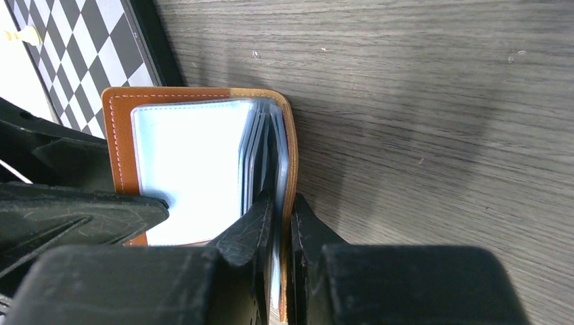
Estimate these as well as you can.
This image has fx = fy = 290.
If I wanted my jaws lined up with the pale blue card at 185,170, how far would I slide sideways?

Left by 5.0cm

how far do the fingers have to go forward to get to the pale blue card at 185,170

About 1.1cm

